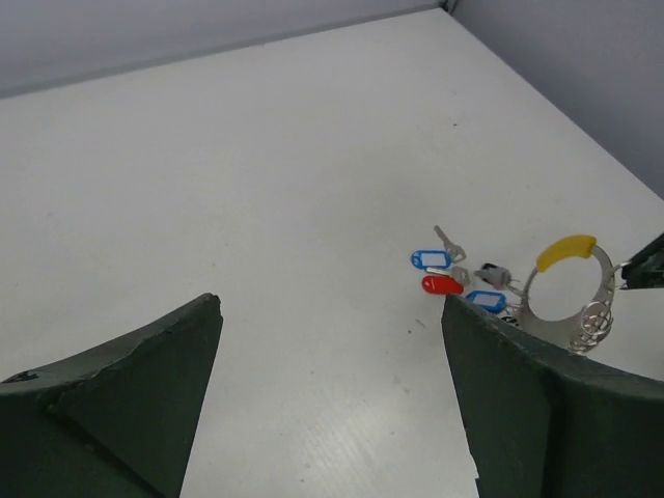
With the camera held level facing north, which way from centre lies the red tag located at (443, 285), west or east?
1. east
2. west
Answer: 1. east
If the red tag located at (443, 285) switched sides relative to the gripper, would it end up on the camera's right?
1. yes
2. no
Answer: 2. no
